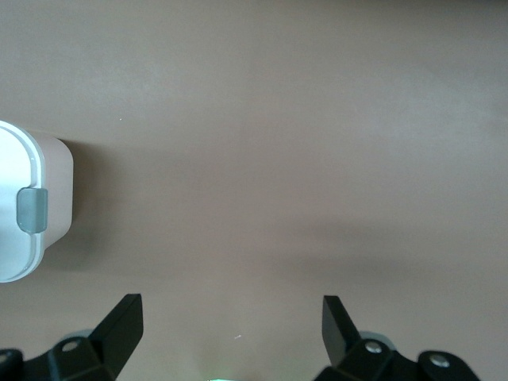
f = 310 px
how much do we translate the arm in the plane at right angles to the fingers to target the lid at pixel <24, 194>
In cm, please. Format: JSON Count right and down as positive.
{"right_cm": -29.5, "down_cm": -2.8}
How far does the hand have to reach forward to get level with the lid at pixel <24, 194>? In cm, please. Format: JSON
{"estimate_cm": 24.7}
